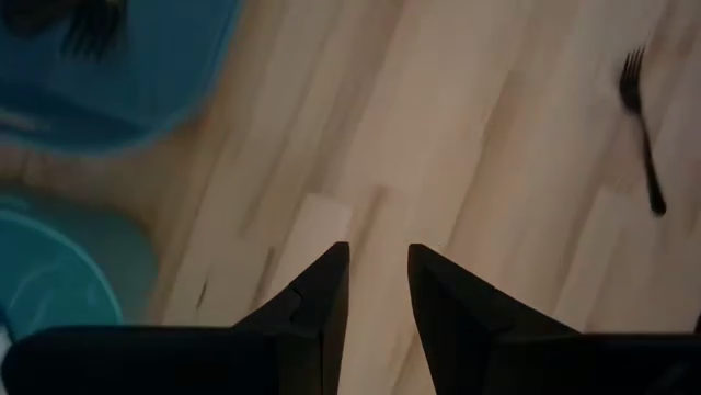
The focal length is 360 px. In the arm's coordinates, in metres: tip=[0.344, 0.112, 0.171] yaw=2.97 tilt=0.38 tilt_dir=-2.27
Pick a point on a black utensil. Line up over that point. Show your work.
Black utensil: pixel (99, 22)
Spot straight below the gripper: (321, 220)
Gap right in the image ≈ -0.153 m
Gap up in the image ≈ 0.137 m
Image right, in the arm's axes = (cos(yaw), sin(yaw)) = (cos(2.97), sin(2.97)) = (-0.985, 0.171)
Image up, in the arm's axes = (-sin(yaw), cos(yaw)) = (-0.171, -0.985)
Move = gap right × image right + gap up × image up = -0.153 × (-0.985, 0.171) + 0.137 × (-0.171, -0.985) = (0.127, -0.161) m
Goal = tip + move = (0.344, 0.112) + (0.127, -0.161) = (0.471, -0.049) m
Length of the move = √(0.127² + (-0.161)²) = 0.205 m
Lined up before the move (within 0.02 m)? 0.205 ≥ 0.02, so no
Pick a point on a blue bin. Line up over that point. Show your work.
Blue bin: pixel (83, 105)
Spot straight below the gripper: (321, 220)
Gap right in the image ≈ -0.163 m
Gap up in the image ≈ 0.080 m
Image right, in the arm's axes = (cos(yaw), sin(yaw)) = (cos(2.97), sin(2.97)) = (-0.985, 0.171)
Image up, in the arm's axes = (-sin(yaw), cos(yaw)) = (-0.171, -0.985)
Move = gap right × image right + gap up × image up = -0.163 × (-0.985, 0.171) + 0.080 × (-0.171, -0.985) = (0.147, -0.107) m
Goal = tip + move = (0.344, 0.112) + (0.147, -0.107) = (0.491, 0.005) m
Length of the move = √(0.147² + (-0.107)²) = 0.182 m
Lined up before the move (within 0.02 m)? 0.182 ≥ 0.02, so no
